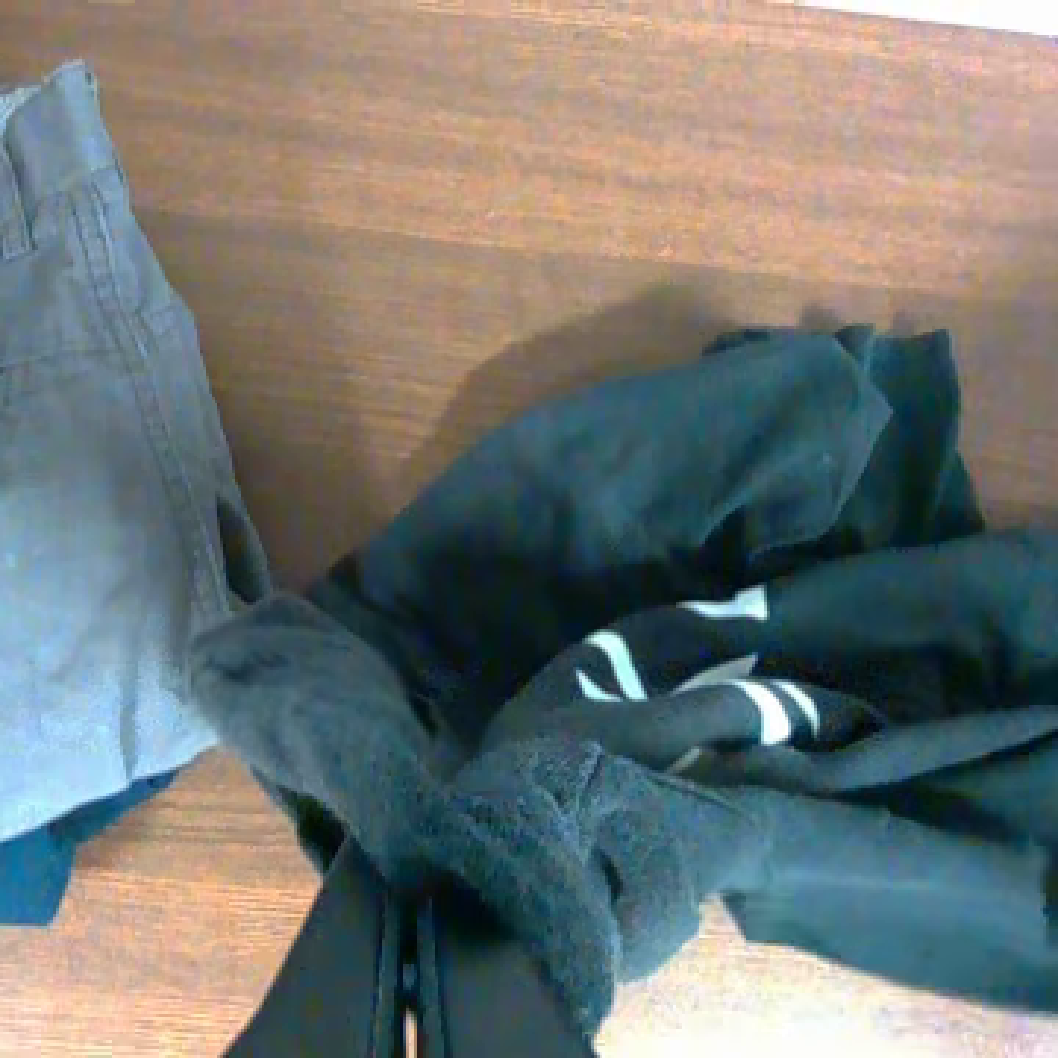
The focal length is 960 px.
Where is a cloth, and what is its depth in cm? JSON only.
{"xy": [683, 677], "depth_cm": 35.7}
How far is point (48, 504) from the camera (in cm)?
29.9
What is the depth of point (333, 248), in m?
0.426
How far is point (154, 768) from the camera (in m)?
0.316
